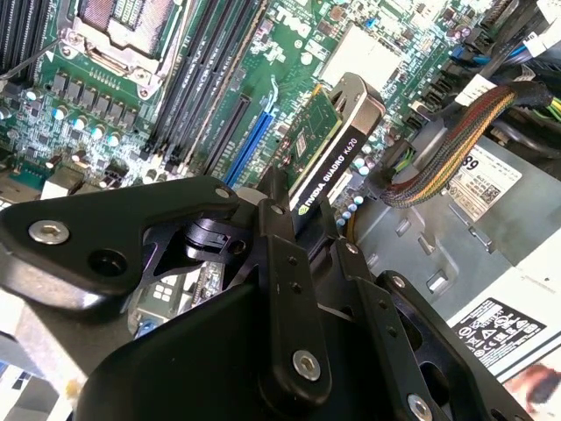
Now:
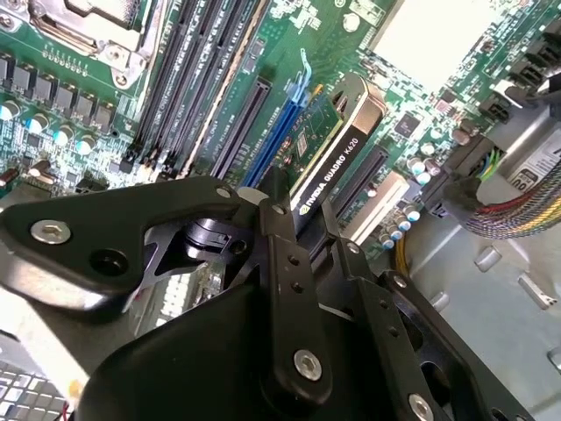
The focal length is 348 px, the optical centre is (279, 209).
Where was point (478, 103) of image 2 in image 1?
[400, 116]
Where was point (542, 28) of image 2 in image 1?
[439, 66]
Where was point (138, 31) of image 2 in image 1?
[158, 60]
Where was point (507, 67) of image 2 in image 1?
[419, 92]
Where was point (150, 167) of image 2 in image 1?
[161, 157]
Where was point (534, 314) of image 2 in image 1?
[424, 259]
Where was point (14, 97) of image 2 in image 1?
[65, 103]
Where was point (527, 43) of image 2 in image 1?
[430, 76]
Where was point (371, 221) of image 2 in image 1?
hidden
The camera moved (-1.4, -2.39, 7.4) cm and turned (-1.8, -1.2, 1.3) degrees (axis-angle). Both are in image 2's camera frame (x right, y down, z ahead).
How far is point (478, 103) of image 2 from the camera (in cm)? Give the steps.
Match in image 1: (400, 116)
Lens distortion: small
With the camera's turn undone = (400, 116) rotated by (1.8, 1.2, -1.3) degrees = (407, 101)
Parallax in x = 407 − 478 = -71 px
Pixels from centre = 407 − 279 = 128 px
Depth = (focal length × move right − pixels from centre × move ahead) / parallax = (348 × (-1.4) − 128 × 7.4) / (-71) = (-487.2 − 947.2) / (-71) = -1434.4 / (-71) = 20.2 cm
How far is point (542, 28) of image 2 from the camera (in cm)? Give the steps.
Match in image 1: (439, 66)
Lens distortion: small
With the camera's turn undone = (439, 66) rotated by (1.8, 1.2, -1.3) degrees = (447, 48)
Parallax in x = 447 − 542 = -95 px
Pixels from centre = 447 − 279 = 168 px
Depth = (focal length × move right − pixels from centre × move ahead) / parallax = (348 × (-1.4) − 168 × 7.4) / (-95) = (-487.2 − 1243.2) / (-95) = -1730.4 / (-95) = 18.2 cm
